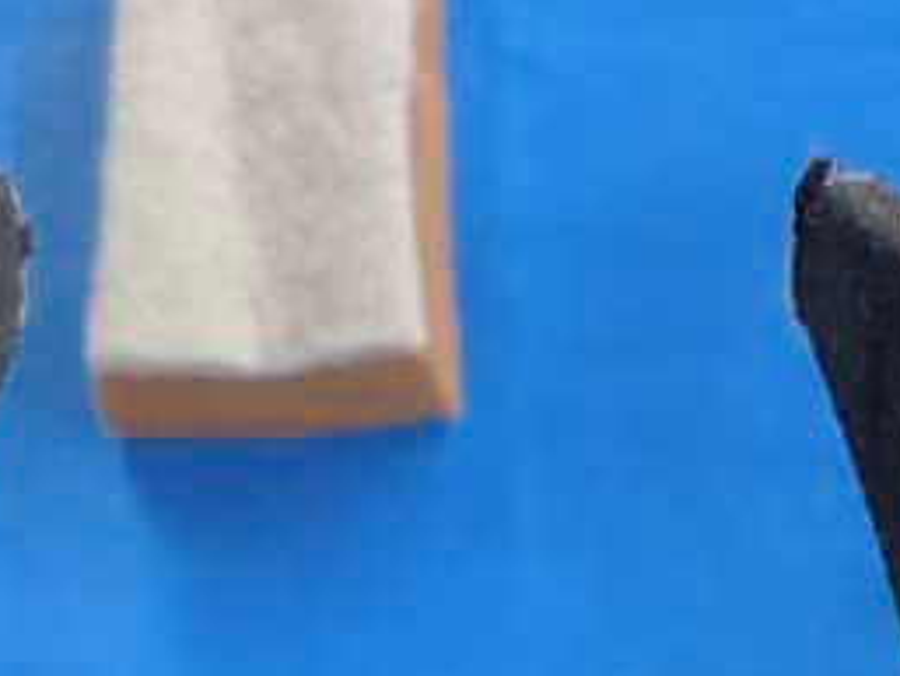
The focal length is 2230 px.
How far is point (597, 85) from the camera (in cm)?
39.5
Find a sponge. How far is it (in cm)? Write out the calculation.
Location: (271, 299)
Edges: (109, 131), (444, 118)
Span in pixels = √((444 - 109)² + (131 - 118)²) = 335 px
Physical span ≈ 5.6 cm
Distance from the camera = focal length · physical span / span in pixels = 2230 · 5.6 / 335 = 37.3 cm
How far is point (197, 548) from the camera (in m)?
0.358
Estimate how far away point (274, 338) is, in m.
0.344
